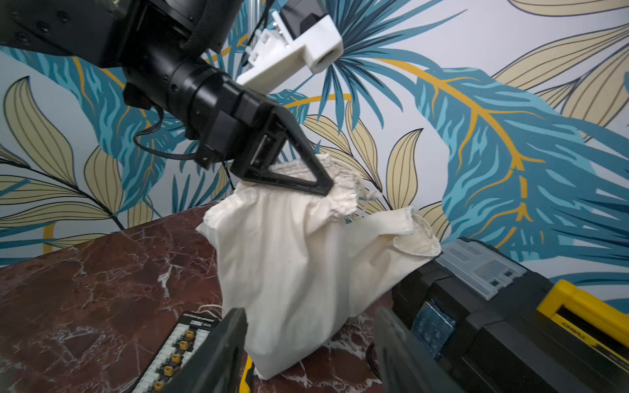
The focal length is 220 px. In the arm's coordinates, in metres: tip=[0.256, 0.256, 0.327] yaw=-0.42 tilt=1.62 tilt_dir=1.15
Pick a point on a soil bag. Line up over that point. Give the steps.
Soil bag: pixel (299, 265)
Where the gripper would land: below the image
Gap right in the image ≈ -0.002 m
Gap up in the image ≈ 0.099 m
Image right, in the arm's axes = (cos(yaw), sin(yaw)) = (cos(-0.42), sin(-0.42)) = (0.913, -0.408)
Image up, in the arm's axes = (-sin(yaw), cos(yaw)) = (0.408, 0.913)
Move = gap right × image right + gap up × image up = -0.002 × (0.913, -0.408) + 0.099 × (0.408, 0.913) = (0.039, 0.091) m
New position = tip + move = (0.256, 0.256) + (0.039, 0.091) = (0.295, 0.347) m
Distance to move = √(0.039² + 0.091²) = 0.099 m
Lined up already (within 0.02 m)? 0.099 ≥ 0.02, so no
